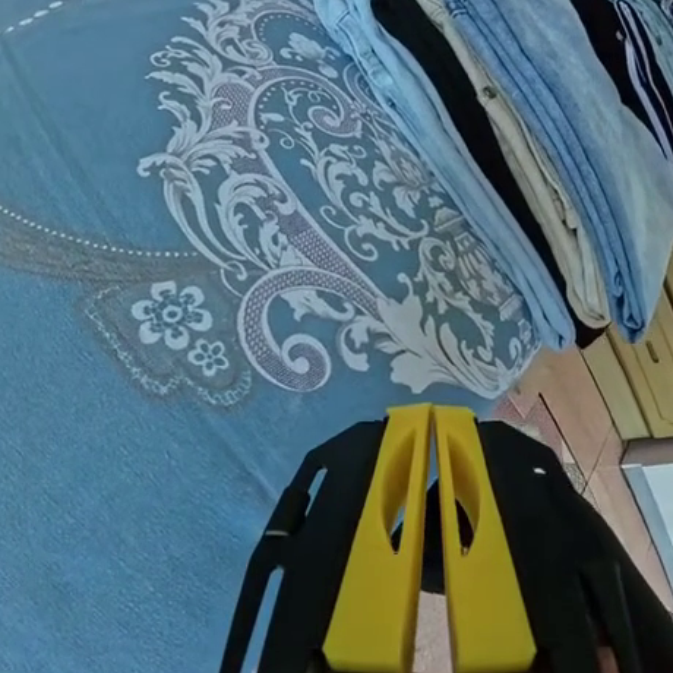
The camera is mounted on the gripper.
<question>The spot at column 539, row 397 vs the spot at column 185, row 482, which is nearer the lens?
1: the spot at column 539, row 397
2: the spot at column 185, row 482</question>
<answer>2</answer>
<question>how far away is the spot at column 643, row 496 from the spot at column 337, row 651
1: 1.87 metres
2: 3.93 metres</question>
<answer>1</answer>
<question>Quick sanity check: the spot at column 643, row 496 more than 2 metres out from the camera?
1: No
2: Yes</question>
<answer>1</answer>
